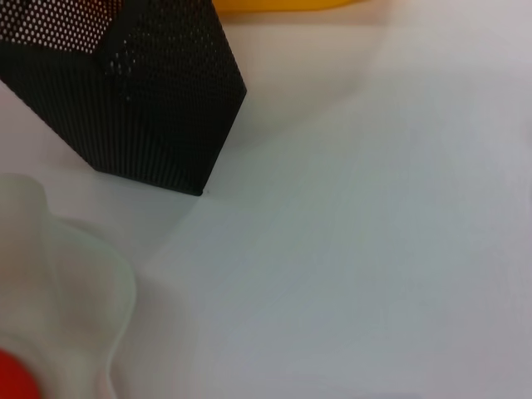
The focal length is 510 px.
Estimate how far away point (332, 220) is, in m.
0.247
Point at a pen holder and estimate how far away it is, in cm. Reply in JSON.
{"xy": [125, 92], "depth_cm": 19.3}
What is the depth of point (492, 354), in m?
0.204
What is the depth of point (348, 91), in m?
0.278
